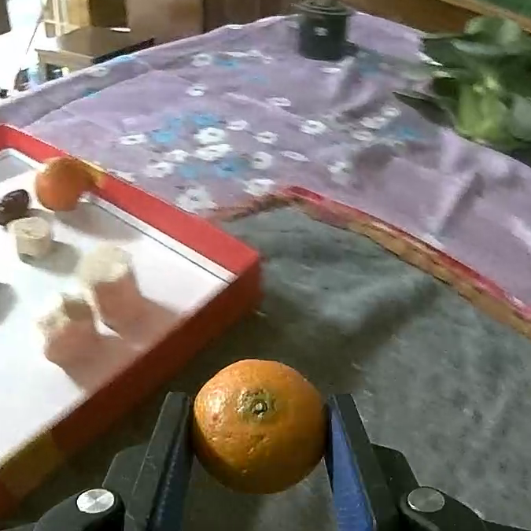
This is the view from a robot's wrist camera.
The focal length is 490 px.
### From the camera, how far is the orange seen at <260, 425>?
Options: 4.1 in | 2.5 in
4.1 in

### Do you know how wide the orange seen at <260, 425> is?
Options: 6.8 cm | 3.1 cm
3.1 cm

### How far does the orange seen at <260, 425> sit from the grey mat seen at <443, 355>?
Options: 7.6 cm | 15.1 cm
15.1 cm

